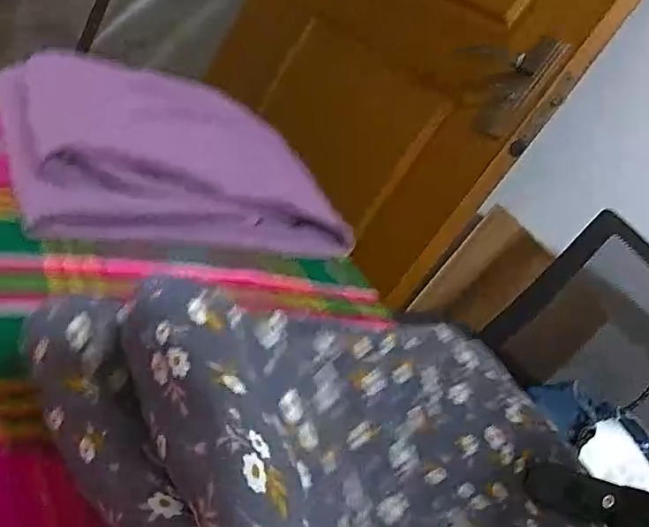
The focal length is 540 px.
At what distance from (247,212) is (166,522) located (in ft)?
0.766

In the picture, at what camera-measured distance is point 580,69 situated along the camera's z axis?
2.238 feet

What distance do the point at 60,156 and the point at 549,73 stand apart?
0.662 m

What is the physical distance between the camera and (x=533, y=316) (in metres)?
0.784

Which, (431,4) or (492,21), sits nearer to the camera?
(492,21)

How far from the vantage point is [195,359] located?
0.132 m

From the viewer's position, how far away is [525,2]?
740 mm

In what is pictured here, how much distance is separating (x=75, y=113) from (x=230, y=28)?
1405 mm

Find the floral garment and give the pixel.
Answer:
[358,485]

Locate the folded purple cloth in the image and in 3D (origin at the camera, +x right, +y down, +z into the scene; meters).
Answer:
(163, 167), at (-0.087, -0.057, 0.293)

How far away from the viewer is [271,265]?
322 mm

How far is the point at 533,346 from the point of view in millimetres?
780

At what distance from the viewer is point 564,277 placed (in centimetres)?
77.1

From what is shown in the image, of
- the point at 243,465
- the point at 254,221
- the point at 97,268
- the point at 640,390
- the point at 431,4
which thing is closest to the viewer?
the point at 243,465

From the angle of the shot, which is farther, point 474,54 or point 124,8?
point 124,8

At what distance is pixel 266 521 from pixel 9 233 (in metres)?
0.197

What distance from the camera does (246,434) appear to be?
120 millimetres

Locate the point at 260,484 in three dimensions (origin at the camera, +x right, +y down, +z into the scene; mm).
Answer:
(-14, 47, 108)

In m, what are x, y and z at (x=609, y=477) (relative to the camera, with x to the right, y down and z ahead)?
(0.369, 0.238, 0.579)
